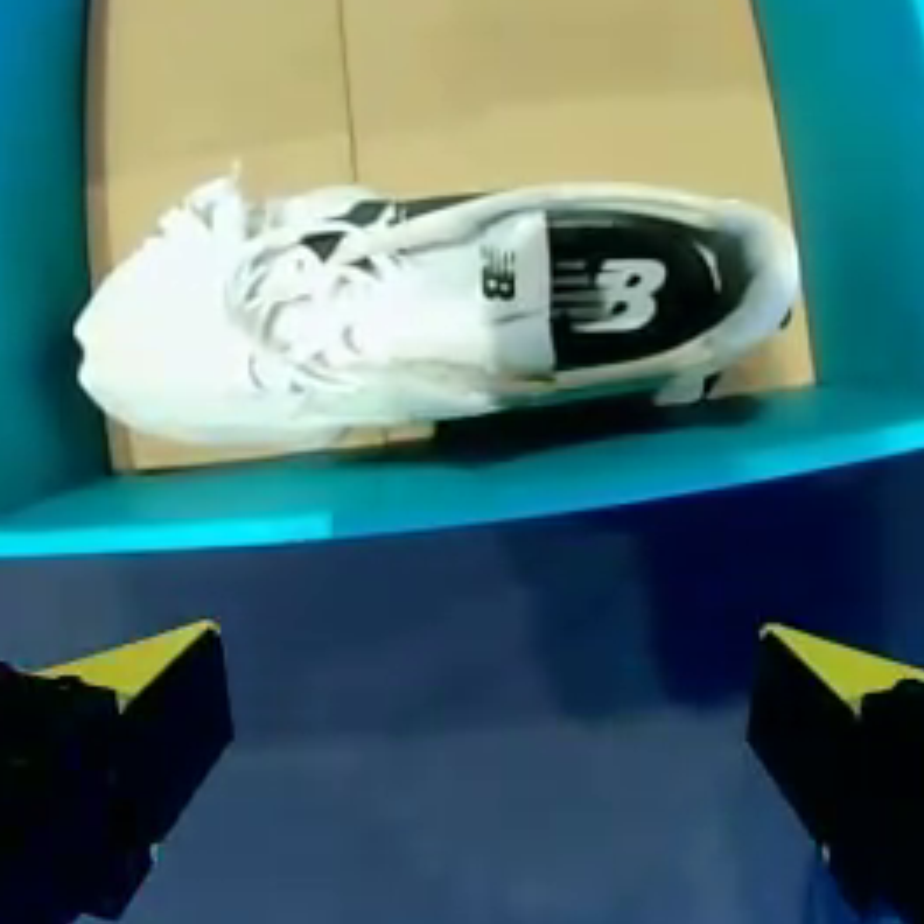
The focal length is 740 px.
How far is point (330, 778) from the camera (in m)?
0.347
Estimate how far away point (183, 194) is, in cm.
33.3
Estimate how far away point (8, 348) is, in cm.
25.9
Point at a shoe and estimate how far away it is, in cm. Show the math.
Position in the image: (309, 316)
Edges: (437, 201), (437, 421)
Apparent size = 421 − 201 = 220 px
Real size ≈ 7.3 cm
Distance = focal length × real size ÷ apparent size = 740 × 7.3 ÷ 220 = 24.6 cm
